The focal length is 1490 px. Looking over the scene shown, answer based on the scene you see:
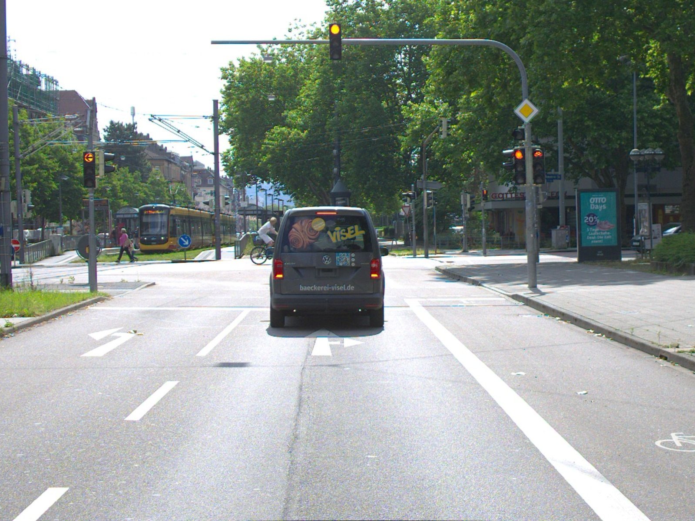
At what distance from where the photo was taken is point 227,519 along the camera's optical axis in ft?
25.9

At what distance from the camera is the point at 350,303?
21897mm

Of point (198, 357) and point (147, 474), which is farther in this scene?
point (198, 357)

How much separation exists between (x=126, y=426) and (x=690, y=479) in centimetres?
446

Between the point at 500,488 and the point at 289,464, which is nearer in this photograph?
the point at 500,488

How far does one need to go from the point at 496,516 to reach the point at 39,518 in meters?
2.43

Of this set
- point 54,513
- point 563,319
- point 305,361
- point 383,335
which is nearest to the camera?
point 54,513

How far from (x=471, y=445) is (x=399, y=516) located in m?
2.58

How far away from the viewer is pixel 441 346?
19.1 metres

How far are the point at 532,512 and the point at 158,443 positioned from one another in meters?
3.50

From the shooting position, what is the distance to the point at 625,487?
8.97 m

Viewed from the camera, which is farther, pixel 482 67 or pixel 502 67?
pixel 502 67

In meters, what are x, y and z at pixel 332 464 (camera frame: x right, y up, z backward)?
(-0.10, -1.32, -9.67)

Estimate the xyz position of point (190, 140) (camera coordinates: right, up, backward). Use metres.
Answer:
(-7.87, 5.98, -74.41)

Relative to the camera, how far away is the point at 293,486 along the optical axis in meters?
8.93

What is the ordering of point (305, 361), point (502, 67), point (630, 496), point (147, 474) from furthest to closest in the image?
point (502, 67)
point (305, 361)
point (147, 474)
point (630, 496)

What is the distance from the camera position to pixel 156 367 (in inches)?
645

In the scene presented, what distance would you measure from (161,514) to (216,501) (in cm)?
43

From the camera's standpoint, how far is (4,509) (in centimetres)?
812

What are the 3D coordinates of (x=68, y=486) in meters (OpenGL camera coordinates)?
(-1.64, -1.32, -8.81)

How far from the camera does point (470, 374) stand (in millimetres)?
15524

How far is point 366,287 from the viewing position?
21975 millimetres

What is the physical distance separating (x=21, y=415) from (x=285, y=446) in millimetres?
2768
